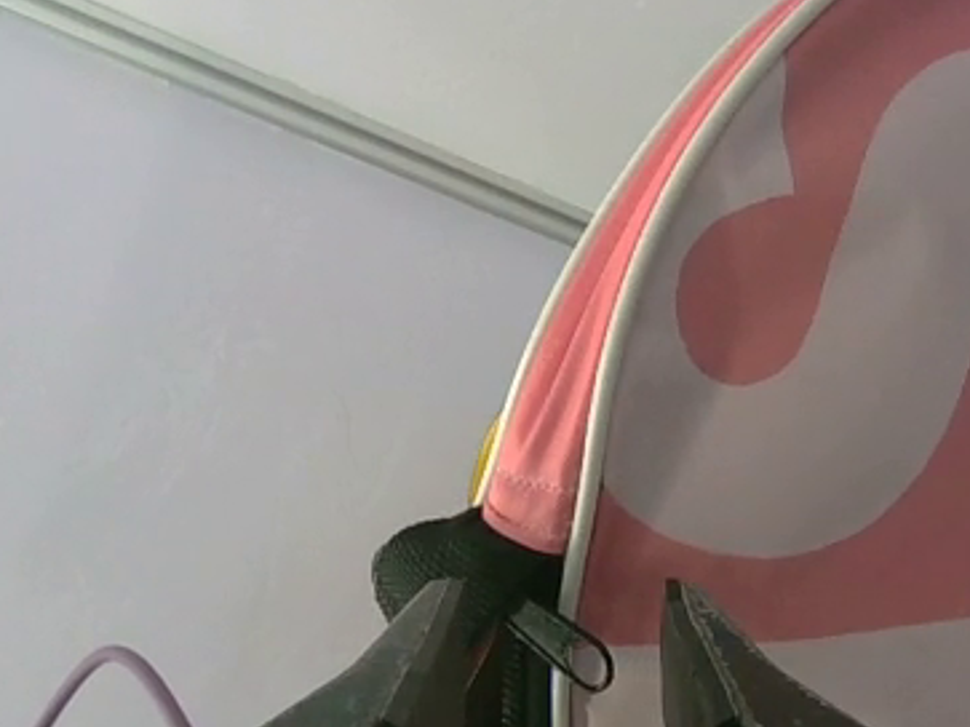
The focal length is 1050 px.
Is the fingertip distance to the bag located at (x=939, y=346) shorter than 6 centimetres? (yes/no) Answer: No.
